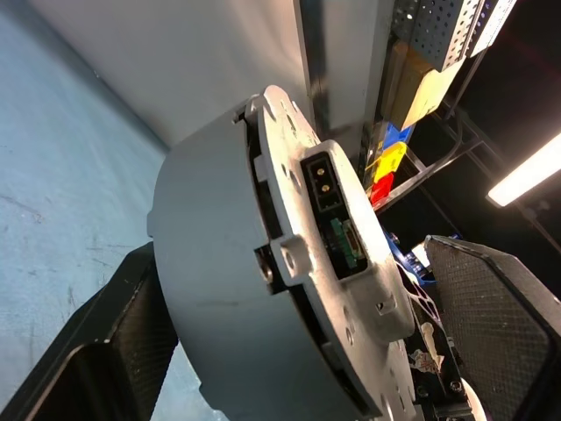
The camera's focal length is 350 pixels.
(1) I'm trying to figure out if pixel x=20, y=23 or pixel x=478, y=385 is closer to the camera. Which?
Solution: Of pixel x=20, y=23 and pixel x=478, y=385, the one in front from the camera's view is pixel x=478, y=385.
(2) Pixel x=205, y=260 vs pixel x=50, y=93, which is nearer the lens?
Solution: The nearer to the camera, of pixel x=205, y=260 and pixel x=50, y=93, is pixel x=205, y=260.
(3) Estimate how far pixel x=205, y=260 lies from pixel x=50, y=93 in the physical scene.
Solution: The 3D distance between pixel x=50, y=93 and pixel x=205, y=260 comes to 41.3 centimetres.
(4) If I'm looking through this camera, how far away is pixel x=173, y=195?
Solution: Seen from the camera, pixel x=173, y=195 lies at a depth of 7.4 centimetres.
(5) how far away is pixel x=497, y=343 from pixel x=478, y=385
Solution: distance from pixel x=478, y=385 to pixel x=497, y=343 is roughly 1.3 centimetres
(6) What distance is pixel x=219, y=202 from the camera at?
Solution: Measured from the camera, pixel x=219, y=202 is 6.8 centimetres away.
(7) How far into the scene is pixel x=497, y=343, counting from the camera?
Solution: Relative to the camera, pixel x=497, y=343 sits at a depth of 7.0 centimetres.
